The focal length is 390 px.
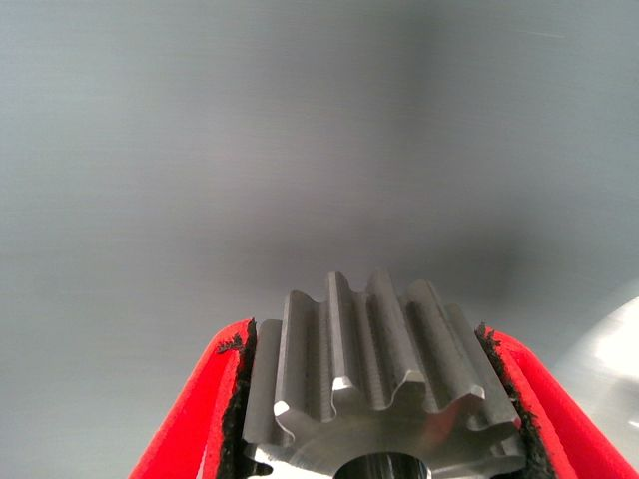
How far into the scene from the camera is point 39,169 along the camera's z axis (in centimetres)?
12.7

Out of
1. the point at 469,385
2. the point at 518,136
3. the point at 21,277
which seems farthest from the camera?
the point at 21,277

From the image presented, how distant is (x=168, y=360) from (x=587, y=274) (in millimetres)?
164

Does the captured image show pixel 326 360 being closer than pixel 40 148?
Yes

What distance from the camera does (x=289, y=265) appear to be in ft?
0.450

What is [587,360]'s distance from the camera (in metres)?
0.148

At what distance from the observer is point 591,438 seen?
62 millimetres

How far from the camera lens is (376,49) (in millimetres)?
104

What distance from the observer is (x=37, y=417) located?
19.2cm

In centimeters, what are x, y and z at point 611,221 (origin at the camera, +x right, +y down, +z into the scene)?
(9.0, -0.7, 12.2)

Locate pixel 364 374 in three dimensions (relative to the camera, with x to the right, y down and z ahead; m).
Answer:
(0.007, 0.022, 0.067)

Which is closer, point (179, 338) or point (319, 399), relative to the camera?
point (319, 399)

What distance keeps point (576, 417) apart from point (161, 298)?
0.135 m

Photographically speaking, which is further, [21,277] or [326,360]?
[21,277]

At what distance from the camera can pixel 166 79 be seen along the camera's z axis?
0.365ft

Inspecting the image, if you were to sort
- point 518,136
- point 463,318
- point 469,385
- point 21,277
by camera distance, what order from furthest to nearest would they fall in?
point 21,277, point 518,136, point 463,318, point 469,385

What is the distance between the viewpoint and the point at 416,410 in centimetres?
6.3

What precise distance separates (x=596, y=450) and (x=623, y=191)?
88mm

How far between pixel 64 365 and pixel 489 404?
18.0cm

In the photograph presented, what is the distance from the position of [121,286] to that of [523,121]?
0.148m

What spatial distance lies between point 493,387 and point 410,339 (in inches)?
0.69

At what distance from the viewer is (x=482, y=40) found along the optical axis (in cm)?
10.2

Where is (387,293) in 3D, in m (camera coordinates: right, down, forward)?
(0.012, 0.010, 0.078)
